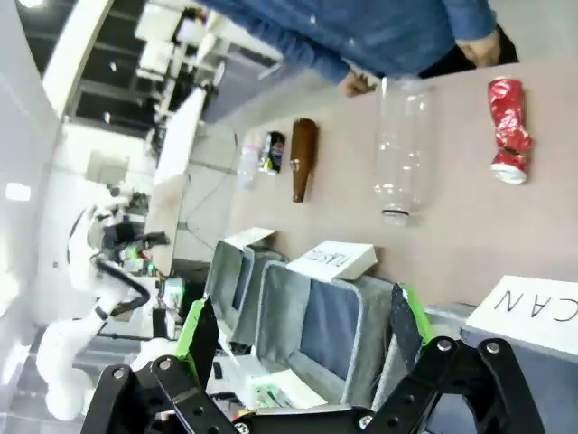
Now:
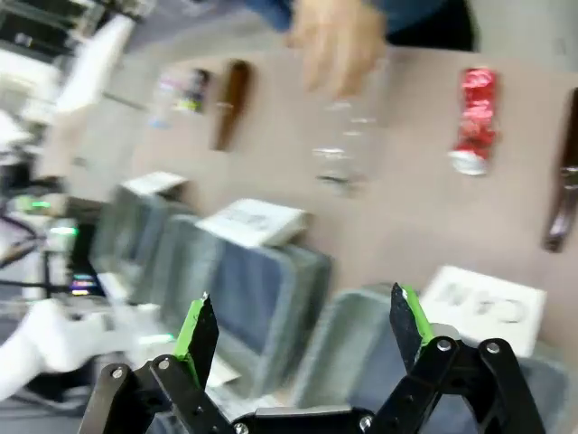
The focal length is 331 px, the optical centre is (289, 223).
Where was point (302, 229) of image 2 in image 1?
[375, 262]
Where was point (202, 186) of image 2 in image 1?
[290, 236]
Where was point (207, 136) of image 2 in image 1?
[290, 191]
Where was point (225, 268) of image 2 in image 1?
[315, 307]
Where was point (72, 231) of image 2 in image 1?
[179, 289]
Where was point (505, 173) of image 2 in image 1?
[546, 175]
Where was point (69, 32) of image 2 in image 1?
[155, 107]
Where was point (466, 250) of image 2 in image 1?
[521, 258]
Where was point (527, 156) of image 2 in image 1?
[564, 153]
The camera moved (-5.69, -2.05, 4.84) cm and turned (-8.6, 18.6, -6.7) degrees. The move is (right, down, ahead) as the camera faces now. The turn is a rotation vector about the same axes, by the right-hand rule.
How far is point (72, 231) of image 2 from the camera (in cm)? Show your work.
Match in image 1: (179, 289)
Lens distortion: too large to triangulate
Depth ≈ 157.7 cm
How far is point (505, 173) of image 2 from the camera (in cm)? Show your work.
Match in image 1: (546, 175)
Lens distortion: too large to triangulate
Depth ≈ 34.3 cm
